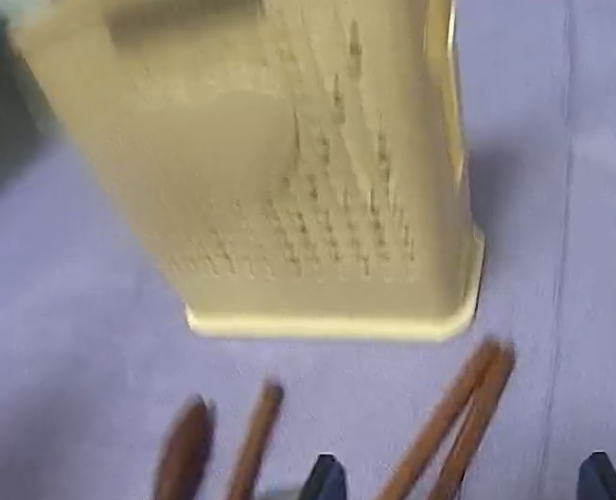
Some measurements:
sensor-to-spoon seen at [171, 494] distance: 19.4 centimeters
camera distance difference the point at [536, 171] vs the point at [399, 160]: 11.0 centimeters
point-to-point distance the spoon seen at [171, 494]–the cream utensil holder seen at [271, 127]: 13.1 centimeters
the cream utensil holder seen at [271, 127] observed depth: 16.6 centimeters
depth at the point at [71, 425]: 24.7 centimeters
3D distance between the point at [376, 223] and the point at [252, 47]: 7.0 centimeters
